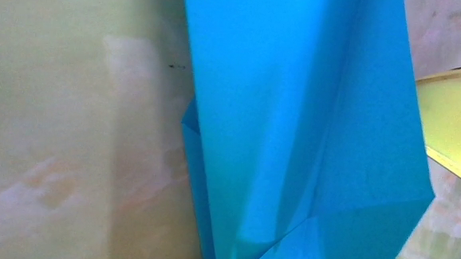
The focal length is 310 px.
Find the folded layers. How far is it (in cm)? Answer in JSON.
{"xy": [300, 129], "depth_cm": 10.3}
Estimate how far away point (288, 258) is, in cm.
11.1
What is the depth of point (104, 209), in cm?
7.2
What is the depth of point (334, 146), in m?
0.109
